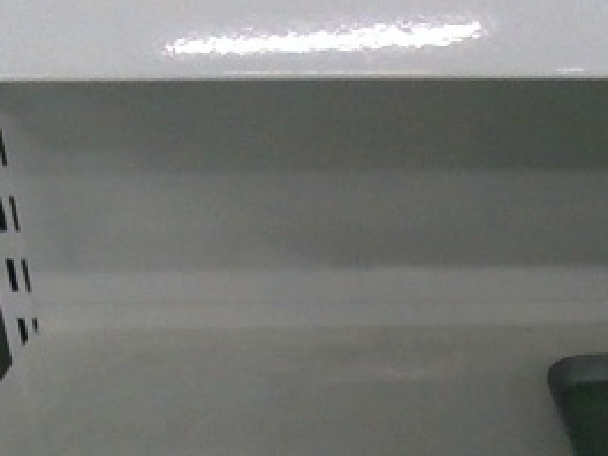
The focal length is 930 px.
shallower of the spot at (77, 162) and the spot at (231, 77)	the spot at (231, 77)
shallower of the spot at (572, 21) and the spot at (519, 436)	the spot at (572, 21)
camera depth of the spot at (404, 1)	26 centimeters
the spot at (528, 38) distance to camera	26 centimeters
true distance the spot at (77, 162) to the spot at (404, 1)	44 centimeters
